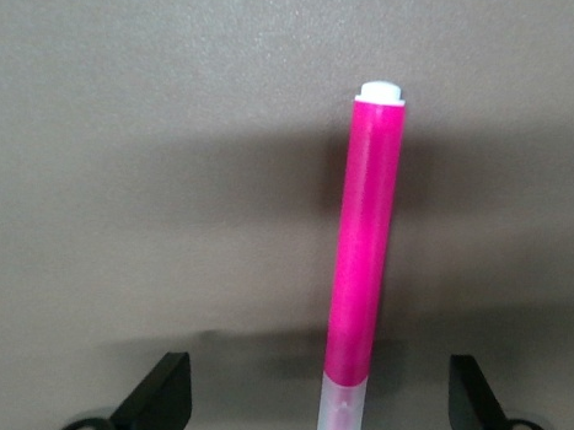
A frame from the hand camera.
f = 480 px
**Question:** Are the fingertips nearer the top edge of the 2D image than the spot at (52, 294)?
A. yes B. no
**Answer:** B.

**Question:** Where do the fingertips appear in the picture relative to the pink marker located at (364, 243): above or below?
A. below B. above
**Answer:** A.

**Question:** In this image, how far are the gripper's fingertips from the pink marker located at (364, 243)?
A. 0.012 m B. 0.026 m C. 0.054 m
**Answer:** C.

